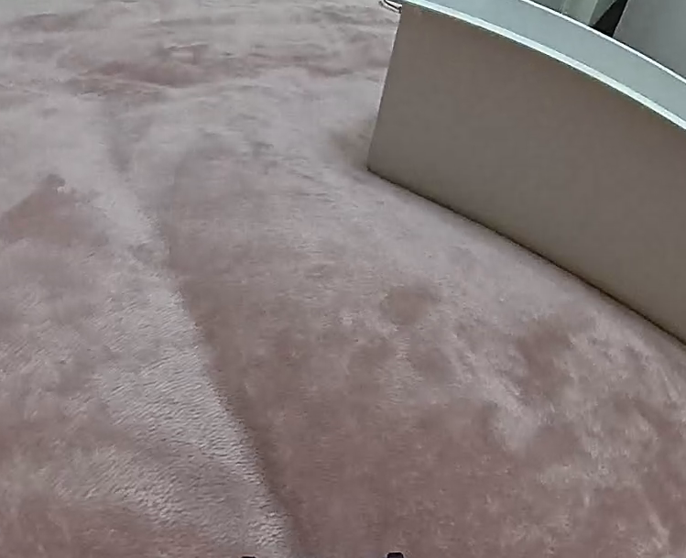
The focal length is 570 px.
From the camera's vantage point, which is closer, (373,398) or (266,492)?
(266,492)

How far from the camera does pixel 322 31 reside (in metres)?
0.454

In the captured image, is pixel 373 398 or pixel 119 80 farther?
pixel 119 80

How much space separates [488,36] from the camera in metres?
0.220

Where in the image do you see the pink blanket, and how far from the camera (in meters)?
(31,260), 0.158 meters

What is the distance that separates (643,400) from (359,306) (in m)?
0.120

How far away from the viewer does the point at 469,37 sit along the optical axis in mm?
225

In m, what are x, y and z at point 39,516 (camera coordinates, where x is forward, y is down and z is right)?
(0.097, 0.046, -0.063)

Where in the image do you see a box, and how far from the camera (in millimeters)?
[626,189], 228 millimeters

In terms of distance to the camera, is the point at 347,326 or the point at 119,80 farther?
the point at 119,80

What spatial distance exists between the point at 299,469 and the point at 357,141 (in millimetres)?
207

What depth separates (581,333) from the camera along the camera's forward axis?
0.219 m

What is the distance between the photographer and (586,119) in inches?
8.68

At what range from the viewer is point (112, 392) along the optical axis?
0.433ft

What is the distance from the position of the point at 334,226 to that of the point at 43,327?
0.392ft

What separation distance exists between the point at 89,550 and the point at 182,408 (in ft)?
0.160

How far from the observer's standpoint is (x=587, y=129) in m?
0.223

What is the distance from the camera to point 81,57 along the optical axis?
32.6 cm

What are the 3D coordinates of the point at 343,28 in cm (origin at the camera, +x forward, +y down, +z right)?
(47.0, -22.7, 0.3)
